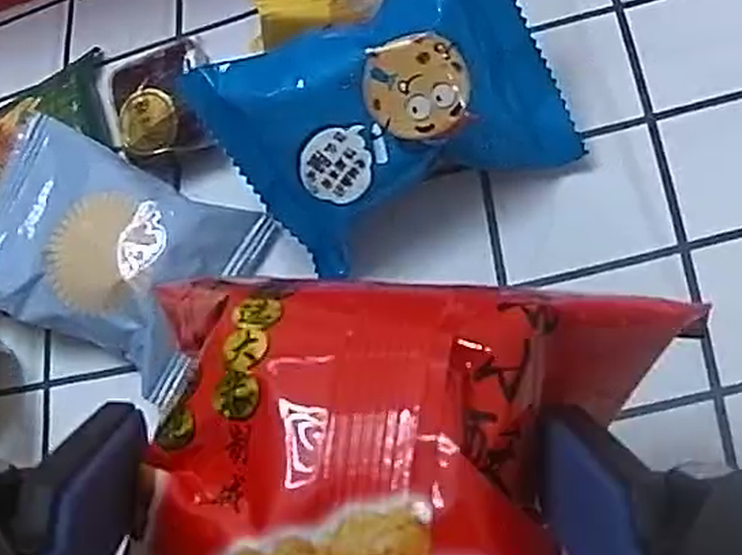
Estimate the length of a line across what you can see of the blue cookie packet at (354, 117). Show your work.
Real size ~ 8.1 cm
Edge pixels: (242, 174), (528, 31)
Apparent size = sqrt((528 - 242)**2 + (174 - 31)**2) = 320 px
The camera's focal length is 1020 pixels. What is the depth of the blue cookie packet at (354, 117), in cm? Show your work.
Depth = focal length * real size / apparent size = 1020 * 8.1 / 320 = 25.8 cm
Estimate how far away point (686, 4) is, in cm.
27.1
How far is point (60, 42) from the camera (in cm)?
36.0
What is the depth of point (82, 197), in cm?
28.6
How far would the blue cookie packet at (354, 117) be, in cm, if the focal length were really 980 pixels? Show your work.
Depth = focal length * real size / apparent size = 980 * 8.1 / 320 = 24.8 cm
